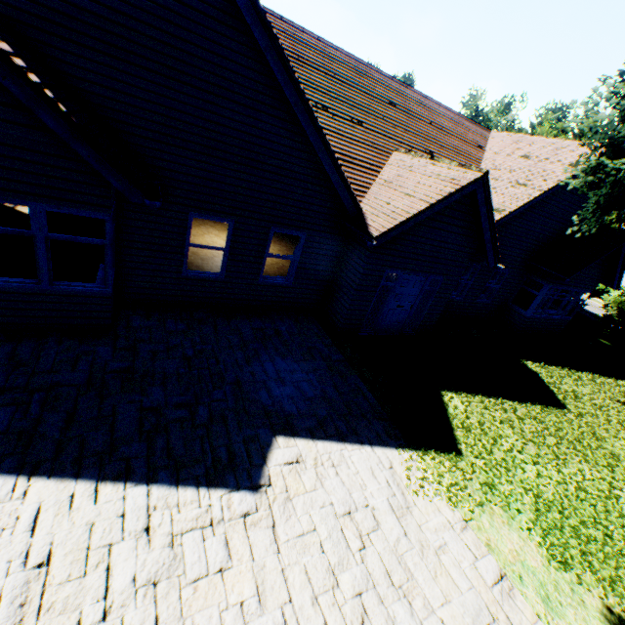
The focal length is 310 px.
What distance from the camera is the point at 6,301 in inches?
222

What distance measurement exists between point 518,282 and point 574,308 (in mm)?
4339

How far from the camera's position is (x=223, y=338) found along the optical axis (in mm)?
7715

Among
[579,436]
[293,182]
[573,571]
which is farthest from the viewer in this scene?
[579,436]

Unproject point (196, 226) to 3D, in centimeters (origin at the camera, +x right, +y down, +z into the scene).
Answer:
(-536, -400, 1448)

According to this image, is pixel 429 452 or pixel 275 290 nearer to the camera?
pixel 429 452

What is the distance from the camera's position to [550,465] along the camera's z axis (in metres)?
7.17

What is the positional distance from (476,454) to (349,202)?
664 centimetres

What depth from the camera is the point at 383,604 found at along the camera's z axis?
3945 millimetres

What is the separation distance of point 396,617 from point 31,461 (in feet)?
16.8

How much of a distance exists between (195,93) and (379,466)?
7914 mm

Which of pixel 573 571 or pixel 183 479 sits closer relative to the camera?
pixel 183 479

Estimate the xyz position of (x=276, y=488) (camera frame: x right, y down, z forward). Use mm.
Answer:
(-551, 2723, 4828)

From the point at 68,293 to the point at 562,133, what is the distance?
86.9 m

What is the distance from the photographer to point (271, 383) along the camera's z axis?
6.84 meters

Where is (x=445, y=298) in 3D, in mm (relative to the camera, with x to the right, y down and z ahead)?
(4649, -494, 10898)

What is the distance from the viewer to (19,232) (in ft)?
17.1

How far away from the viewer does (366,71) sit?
11.4 metres

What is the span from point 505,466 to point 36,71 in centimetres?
1056

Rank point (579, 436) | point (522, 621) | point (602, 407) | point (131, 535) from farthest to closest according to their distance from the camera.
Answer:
point (602, 407)
point (579, 436)
point (522, 621)
point (131, 535)

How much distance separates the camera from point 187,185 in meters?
6.85

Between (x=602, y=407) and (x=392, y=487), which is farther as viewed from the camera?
(x=602, y=407)

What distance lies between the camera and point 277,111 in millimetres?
6801
